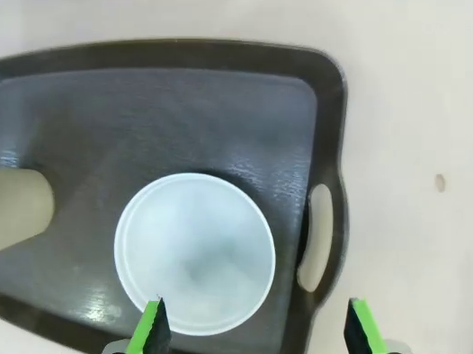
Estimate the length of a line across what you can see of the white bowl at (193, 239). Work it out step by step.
Actual size ≈ 11.5 cm
Opposite edges: (125, 208), (264, 297)
Size in the image = √((264 - 125)² + (297 - 208)²) = 165 px
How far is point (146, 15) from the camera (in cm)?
25.3
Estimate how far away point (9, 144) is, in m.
0.278
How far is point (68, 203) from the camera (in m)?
0.278
